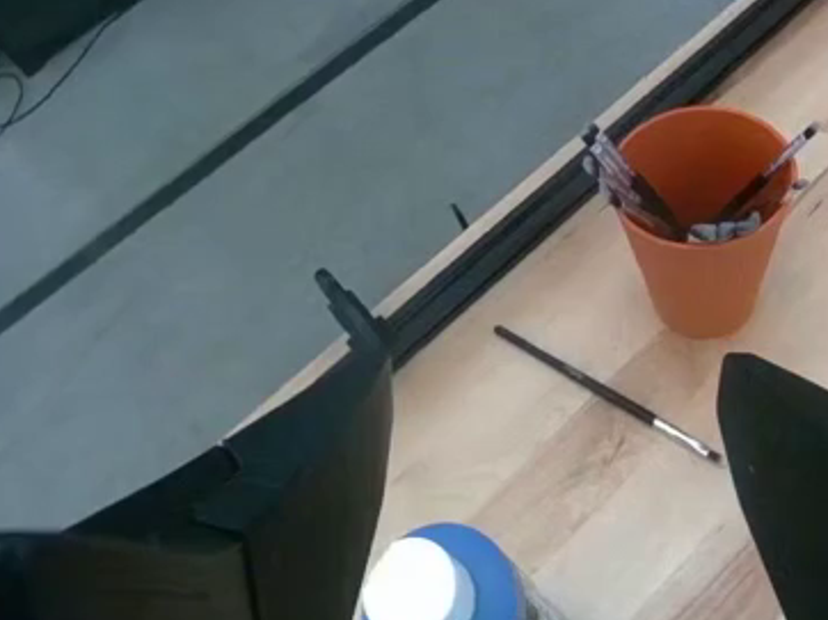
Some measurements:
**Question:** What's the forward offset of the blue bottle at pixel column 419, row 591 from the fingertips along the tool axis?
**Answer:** About 2.4 inches

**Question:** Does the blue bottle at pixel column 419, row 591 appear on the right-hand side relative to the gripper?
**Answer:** No

